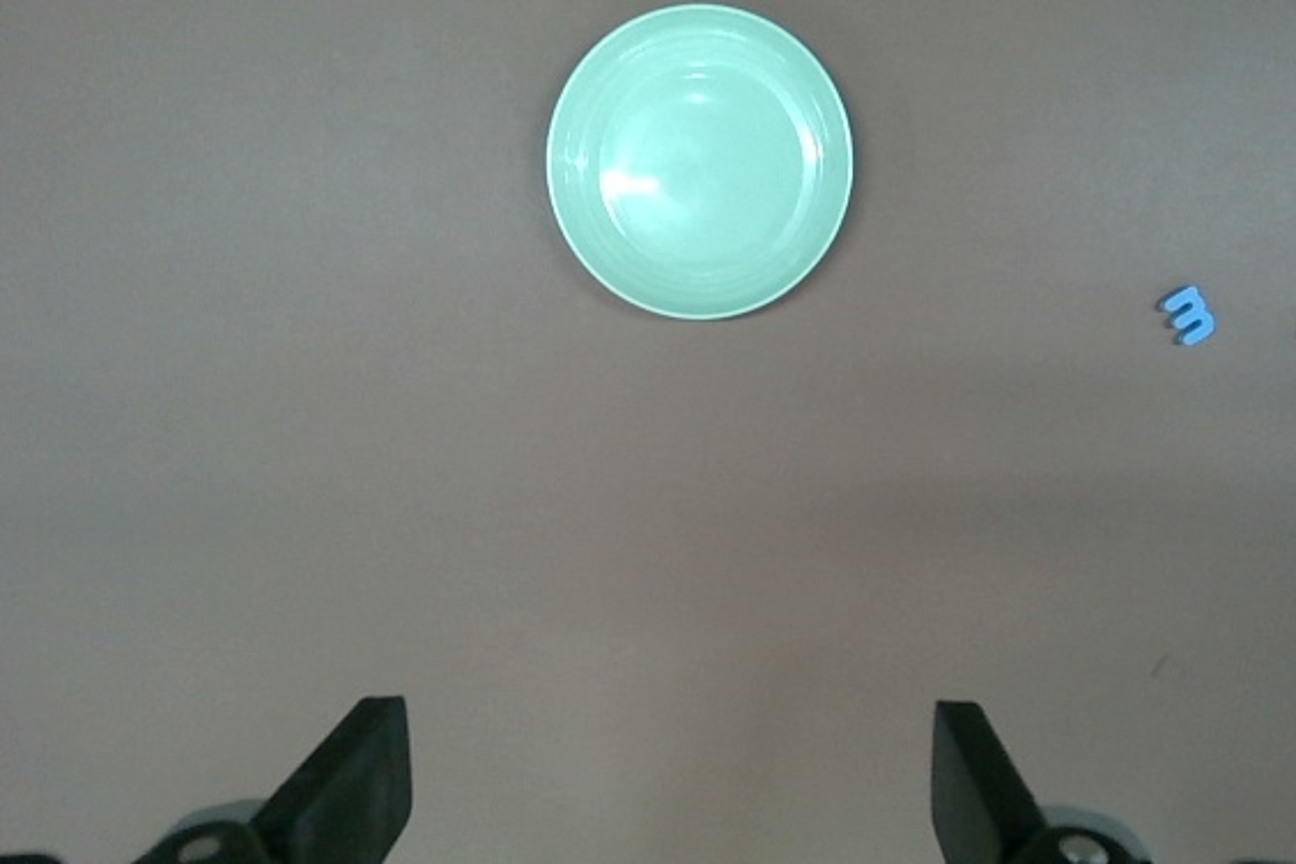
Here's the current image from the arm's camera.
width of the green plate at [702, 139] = 199mm
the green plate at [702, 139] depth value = 599mm
